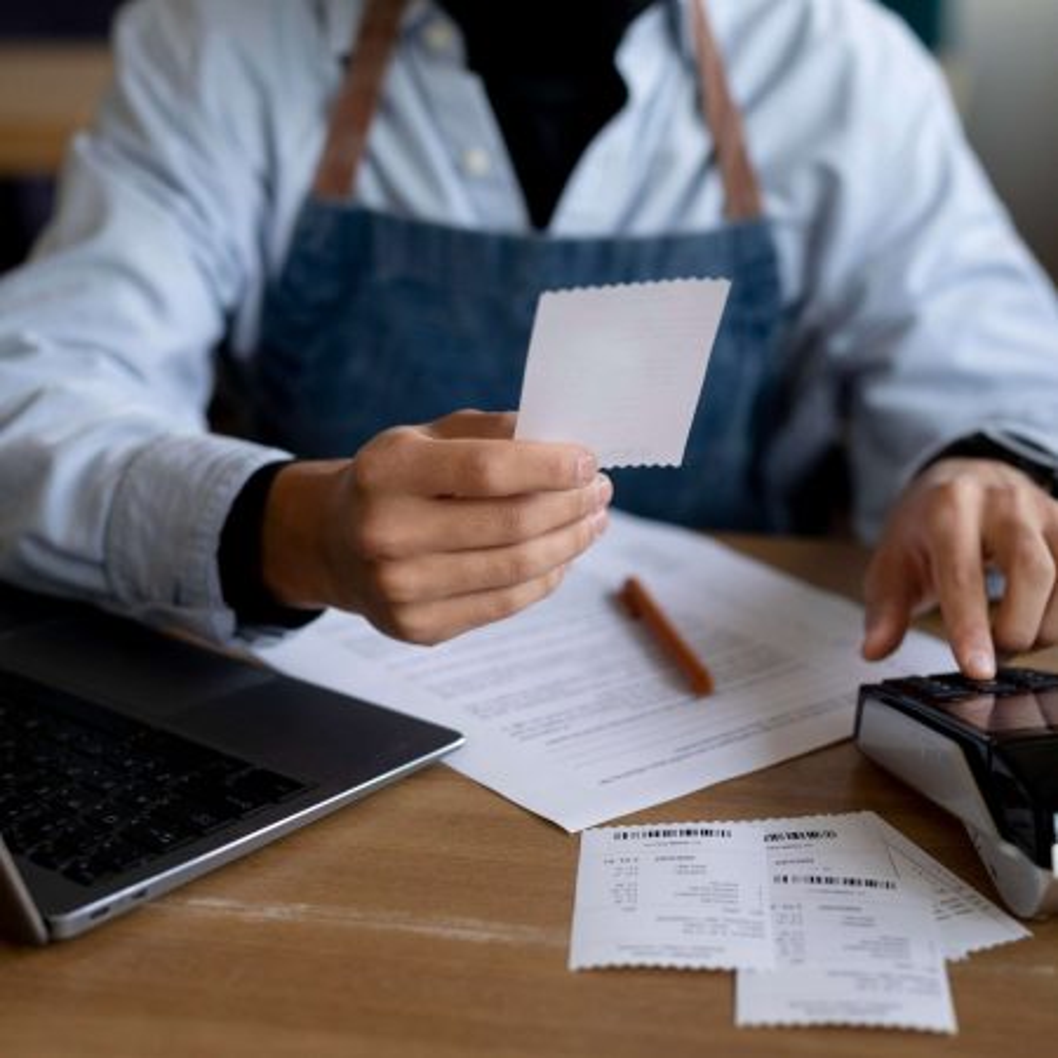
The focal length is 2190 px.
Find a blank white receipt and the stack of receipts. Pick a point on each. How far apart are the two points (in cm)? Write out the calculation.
Blank white receipt: pixel (621, 367), depth ≈ 80.8 cm
Stack of receipts: pixel (786, 915), depth ≈ 77.4 cm
Offset in the image plane ≈ 20.4 cm
Depth offset = 80.8 − 77.4 = 3.4 cm
Distance = √(offset in the image plane² + depth offset²) = √(20.4² + 3.4²) = 20.7 cm
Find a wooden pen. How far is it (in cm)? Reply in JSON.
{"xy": [666, 635], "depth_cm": 99.5}
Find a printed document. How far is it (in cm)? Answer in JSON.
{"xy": [617, 682], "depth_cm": 95.3}
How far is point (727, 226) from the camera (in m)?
1.252
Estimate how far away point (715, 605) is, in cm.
105.4
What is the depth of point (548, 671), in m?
0.965
